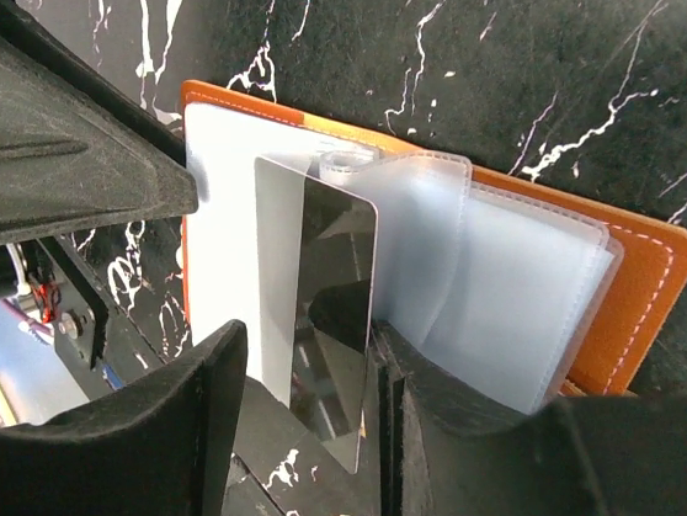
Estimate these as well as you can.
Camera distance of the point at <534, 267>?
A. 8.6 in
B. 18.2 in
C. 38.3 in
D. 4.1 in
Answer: D.
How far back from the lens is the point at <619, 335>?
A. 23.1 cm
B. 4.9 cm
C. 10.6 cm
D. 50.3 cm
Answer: C.
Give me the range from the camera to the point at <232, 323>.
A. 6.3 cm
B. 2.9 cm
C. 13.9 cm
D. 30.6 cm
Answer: C.
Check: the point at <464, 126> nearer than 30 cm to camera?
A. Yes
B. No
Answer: A.
